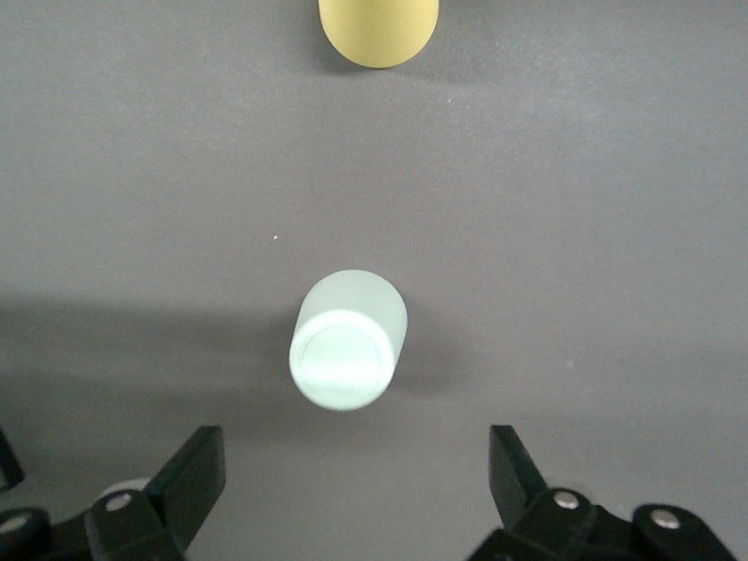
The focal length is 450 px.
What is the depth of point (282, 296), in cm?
31.9
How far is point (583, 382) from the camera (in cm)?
32.6
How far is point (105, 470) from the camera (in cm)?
34.3
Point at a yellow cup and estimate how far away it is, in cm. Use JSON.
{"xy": [378, 34], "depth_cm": 25.2}
